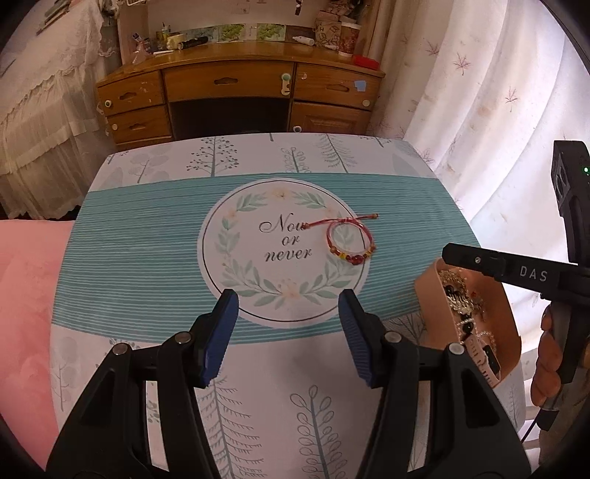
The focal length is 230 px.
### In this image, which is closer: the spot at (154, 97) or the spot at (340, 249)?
the spot at (340, 249)

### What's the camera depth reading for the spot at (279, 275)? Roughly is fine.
24cm

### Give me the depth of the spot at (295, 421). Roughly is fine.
15cm

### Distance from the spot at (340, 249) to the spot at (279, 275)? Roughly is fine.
8cm

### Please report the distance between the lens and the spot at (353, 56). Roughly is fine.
74cm

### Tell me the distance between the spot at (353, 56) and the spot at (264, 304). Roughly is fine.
103cm

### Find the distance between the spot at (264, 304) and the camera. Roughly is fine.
22cm

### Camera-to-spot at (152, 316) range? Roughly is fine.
19cm

